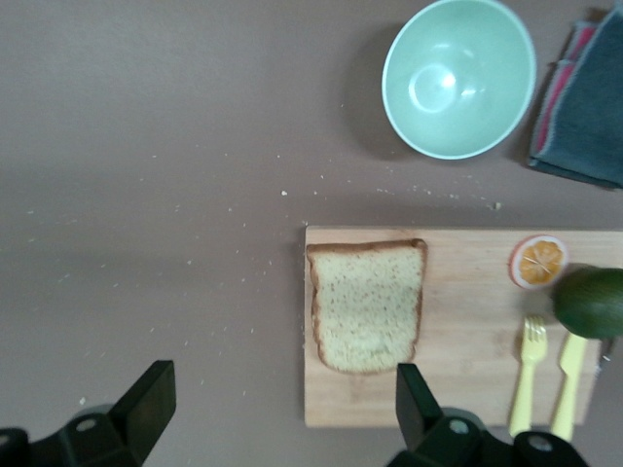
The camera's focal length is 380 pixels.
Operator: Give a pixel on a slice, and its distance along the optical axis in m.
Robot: (368, 305), 0.372 m
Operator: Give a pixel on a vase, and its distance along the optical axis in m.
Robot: Vase not found.
